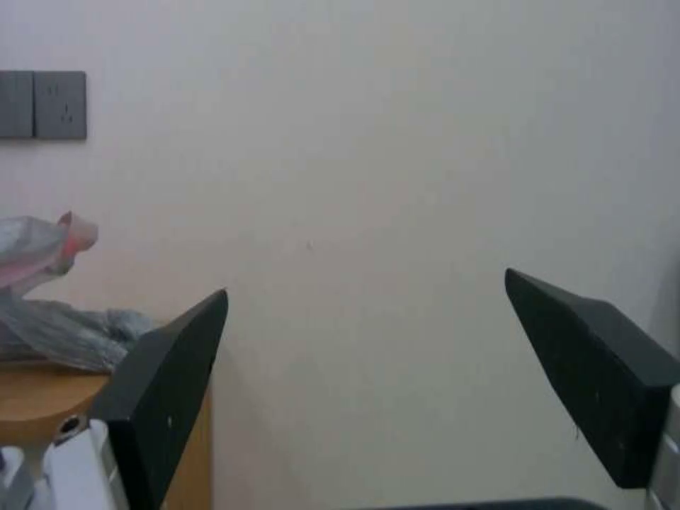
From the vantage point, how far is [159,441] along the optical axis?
0.267ft

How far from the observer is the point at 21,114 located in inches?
23.33

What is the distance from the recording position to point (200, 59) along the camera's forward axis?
1.955ft

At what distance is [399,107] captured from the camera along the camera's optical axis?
1.956 ft

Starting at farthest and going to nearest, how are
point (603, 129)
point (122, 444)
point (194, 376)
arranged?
1. point (603, 129)
2. point (194, 376)
3. point (122, 444)

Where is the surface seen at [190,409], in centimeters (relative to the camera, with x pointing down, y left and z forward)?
(3.3, 4.3, 9.8)

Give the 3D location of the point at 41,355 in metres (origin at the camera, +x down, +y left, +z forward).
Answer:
(0.075, 0.305, 0.347)

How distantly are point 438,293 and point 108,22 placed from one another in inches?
26.64

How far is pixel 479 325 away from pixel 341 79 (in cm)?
40.3

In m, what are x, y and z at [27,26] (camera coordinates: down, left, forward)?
(-0.301, 0.543, 0.593)

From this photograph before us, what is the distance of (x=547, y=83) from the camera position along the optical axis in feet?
1.94

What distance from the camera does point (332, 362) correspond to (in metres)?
0.61

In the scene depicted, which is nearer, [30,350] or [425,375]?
[30,350]

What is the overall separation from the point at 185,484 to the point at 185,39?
54.6 centimetres

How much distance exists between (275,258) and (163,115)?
272 mm

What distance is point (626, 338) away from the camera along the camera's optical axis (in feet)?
0.26

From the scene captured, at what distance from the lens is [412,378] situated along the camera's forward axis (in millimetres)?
607

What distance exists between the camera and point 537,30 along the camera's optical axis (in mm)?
589

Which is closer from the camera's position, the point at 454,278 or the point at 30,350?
the point at 30,350

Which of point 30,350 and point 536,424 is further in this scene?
point 536,424

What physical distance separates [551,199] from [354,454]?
48.2 centimetres

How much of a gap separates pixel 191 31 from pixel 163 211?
0.787 feet

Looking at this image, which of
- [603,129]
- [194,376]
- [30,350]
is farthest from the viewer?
[603,129]
